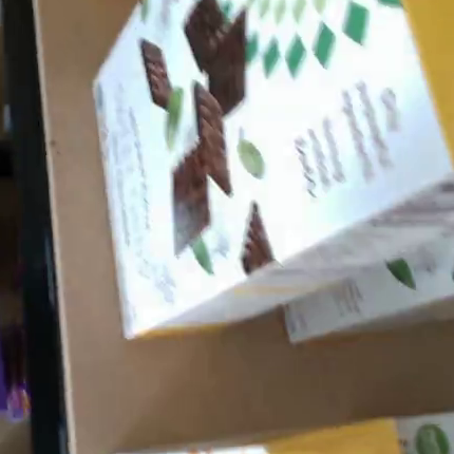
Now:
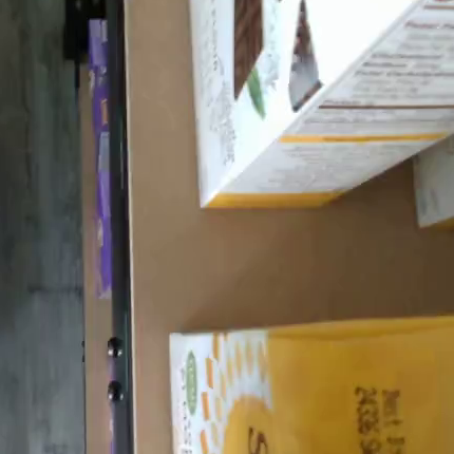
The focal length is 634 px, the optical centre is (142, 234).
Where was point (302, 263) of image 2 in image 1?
[210, 380]
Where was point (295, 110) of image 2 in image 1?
[246, 273]
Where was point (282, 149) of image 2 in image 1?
[224, 297]
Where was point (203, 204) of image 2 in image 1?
[129, 335]
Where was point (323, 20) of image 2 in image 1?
[274, 219]
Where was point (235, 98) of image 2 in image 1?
[176, 256]
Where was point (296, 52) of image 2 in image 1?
[249, 235]
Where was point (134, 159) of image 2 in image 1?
[69, 299]
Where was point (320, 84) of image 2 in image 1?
[272, 259]
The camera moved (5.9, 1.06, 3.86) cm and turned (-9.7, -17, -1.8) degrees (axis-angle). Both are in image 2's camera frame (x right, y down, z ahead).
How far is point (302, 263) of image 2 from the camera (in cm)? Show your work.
In image 1: (210, 380)
Lens distortion: small
Corrected for the turn = (210, 380) rotated by (9.7, 17, 1.8) degrees = (405, 282)
Parallax in x = 405 - 302 = 103 px
Pixels from centre = 405 - 142 = 263 px
Depth = (focal length * move right - pixels from centre * move ahead) / parallax = (634 * 5.9 - 263 * 3.86) / 103 = (3740.6 - 1015.18) / 103 = 2725.42 / 103 = 26.5 cm
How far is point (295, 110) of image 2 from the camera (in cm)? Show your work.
In image 1: (246, 273)
Lens distortion: small
Corrected for the turn = (246, 273) rotated by (9.7, 17, 1.8) degrees = (457, 170)
Parallax in x = 457 - 295 = 162 px
Pixels from centre = 457 - 142 = 315 px
Depth = (focal length * move right - pixels from centre * move ahead) / parallax = (634 * 5.9 - 315 * 3.86) / 162 = (3740.6 - 1215.9) / 162 = 2524.7 / 162 = 15.6 cm
